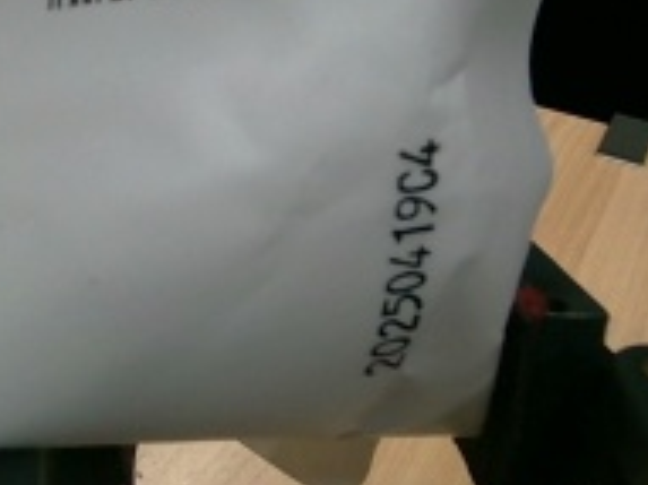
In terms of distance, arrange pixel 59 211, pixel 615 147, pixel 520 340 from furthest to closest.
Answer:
pixel 615 147 → pixel 520 340 → pixel 59 211

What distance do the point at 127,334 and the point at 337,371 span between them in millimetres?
18

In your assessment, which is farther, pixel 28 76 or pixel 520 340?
pixel 520 340

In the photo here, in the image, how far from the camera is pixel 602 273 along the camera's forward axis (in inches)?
11.58

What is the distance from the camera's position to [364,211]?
59 mm

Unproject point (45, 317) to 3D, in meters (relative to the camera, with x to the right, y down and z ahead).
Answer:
(-0.021, 0.006, 0.054)

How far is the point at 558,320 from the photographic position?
7.4cm

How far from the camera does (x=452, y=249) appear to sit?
6.3 cm

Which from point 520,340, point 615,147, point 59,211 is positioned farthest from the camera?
point 615,147

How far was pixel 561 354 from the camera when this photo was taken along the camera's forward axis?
75 mm

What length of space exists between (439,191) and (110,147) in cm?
2.6

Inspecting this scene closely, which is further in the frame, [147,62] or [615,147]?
[615,147]

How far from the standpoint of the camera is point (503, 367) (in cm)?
7.5

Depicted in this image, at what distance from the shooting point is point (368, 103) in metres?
0.056

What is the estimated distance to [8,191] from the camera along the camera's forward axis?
0.052 m

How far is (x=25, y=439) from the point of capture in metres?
0.058

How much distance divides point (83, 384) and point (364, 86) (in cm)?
3.2

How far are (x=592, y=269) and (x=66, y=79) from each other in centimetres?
27.0

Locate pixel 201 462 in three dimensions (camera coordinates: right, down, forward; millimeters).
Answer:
(-34, 61, 205)

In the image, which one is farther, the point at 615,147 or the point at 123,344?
the point at 615,147

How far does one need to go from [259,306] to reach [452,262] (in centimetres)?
1.7

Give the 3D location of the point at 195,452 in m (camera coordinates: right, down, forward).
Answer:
(-0.037, 0.059, 0.207)

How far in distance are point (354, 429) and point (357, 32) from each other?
0.036 meters
